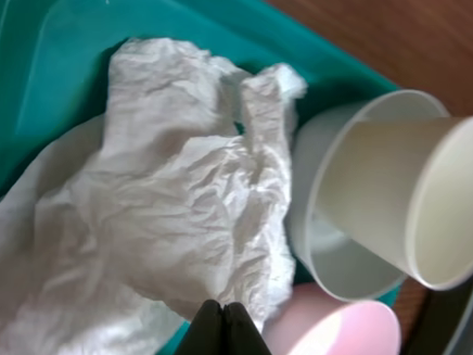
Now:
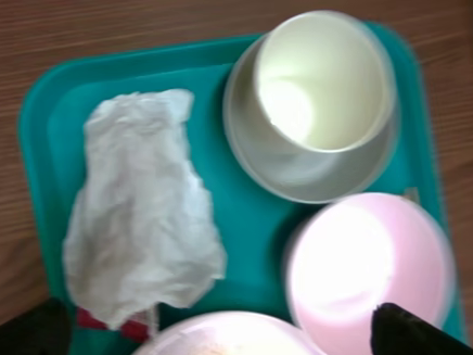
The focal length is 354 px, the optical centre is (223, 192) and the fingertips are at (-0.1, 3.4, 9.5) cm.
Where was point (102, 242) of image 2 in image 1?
[65, 253]
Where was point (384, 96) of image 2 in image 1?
out of view
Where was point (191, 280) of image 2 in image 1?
[155, 334]
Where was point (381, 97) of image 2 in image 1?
out of view
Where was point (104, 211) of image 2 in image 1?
[88, 209]
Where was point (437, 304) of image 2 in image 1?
out of view
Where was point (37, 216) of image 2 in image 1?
out of view
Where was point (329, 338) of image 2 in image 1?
out of view
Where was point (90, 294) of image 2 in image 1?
[10, 330]
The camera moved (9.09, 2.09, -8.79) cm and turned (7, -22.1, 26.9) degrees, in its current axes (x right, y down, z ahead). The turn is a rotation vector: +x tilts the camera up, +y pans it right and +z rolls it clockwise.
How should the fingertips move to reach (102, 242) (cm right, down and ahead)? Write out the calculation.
In image 1: (65, 253)
Lens distortion: small
With the camera's turn undone = (65, 253) rotated by (-7, 22.1, -26.9) degrees = (255, 324)
Disparity in x = 255 − 102 = 153 px
Pixels from centre = 255 − 223 = 32 px
Depth = (focal length × move right − pixels from centre × move ahead) ÷ disparity = (354 × 9.09 − 32 × (-8.79)) ÷ 153 = (3217.86 − (-281.28)) ÷ 153 = 3499.14 ÷ 153 = 22.9 cm
Right of the camera = (x − centre x) × depth ÷ focal length = (102 − 223) × 22.9 ÷ 354 = -7.8 cm
Down from the camera = (y − centre y) × depth ÷ focal length = (242 − 192) × 22.9 ÷ 354 = 3.2 cm
Offset = (right, down, depth) − fingertips = (-7.8, 3.2, 22.9) − (-0.1, 3.4, 9.5) = (-7.7, -0.2, 13.4) cm
Is that point where the fingertips would close? no
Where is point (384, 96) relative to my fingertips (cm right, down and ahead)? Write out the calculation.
In image 1: out of view, so can't triangulate
Depth by eye ≈ 19.7 cm
Right of the camera = (x − centre x) × depth ÷ focal length = (384 − 223) × 19.7 ÷ 354 = 9.0 cm
Down from the camera = (y − centre y) × depth ÷ focal length = (96 − 192) × 19.7 ÷ 354 = -5.3 cm
Offset = (right, down, depth) − fingertips = (9.0, -5.3, 19.7) − (-0.1, 3.4, 9.5) = (9.1, -8.7, 10.2) cm
Is that point where the fingertips would close? no
